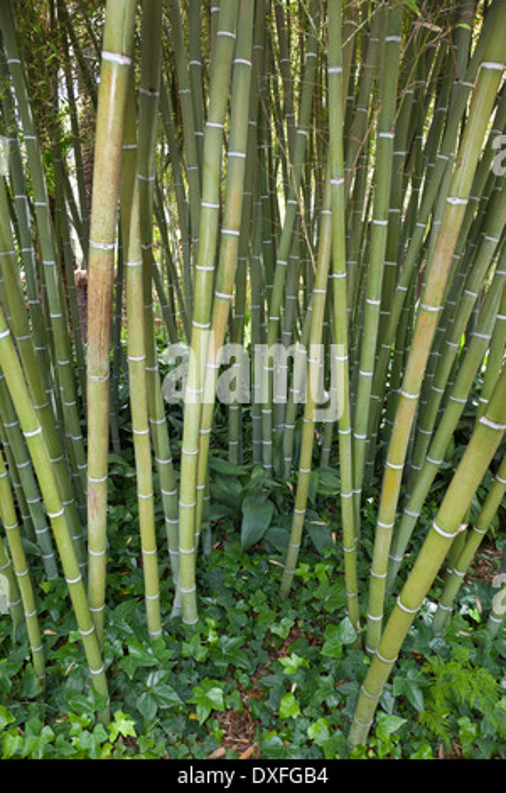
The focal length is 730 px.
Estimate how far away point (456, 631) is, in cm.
250.8
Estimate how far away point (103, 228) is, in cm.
175.0
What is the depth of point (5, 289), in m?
2.173
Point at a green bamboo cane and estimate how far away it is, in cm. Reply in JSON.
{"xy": [140, 375], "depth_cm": 205.4}
